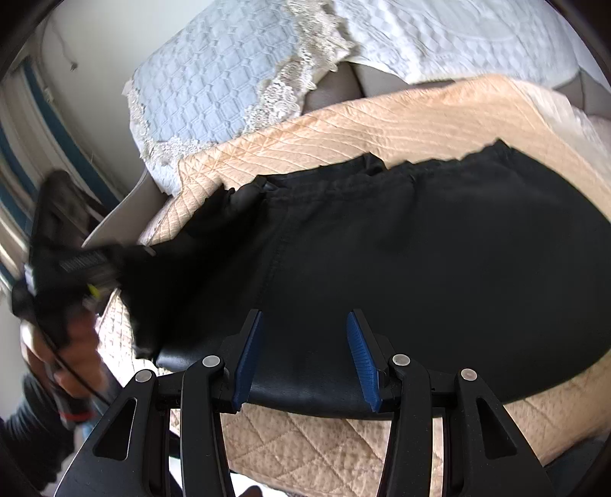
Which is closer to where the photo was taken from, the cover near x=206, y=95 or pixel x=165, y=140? The cover near x=206, y=95.
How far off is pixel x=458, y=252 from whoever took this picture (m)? 0.142 meters.
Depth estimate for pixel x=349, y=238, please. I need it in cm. 19.4 centimeters.
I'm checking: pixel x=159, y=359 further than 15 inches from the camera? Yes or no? No.
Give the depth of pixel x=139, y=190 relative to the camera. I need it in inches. 25.5 inches.
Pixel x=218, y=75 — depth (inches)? 16.8 inches.
